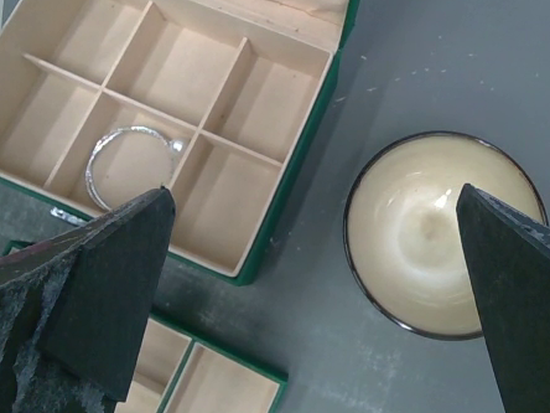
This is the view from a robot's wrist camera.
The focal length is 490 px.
1. What distance lies between the round bowl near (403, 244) and the tips of the gripper, in inches?
8.7
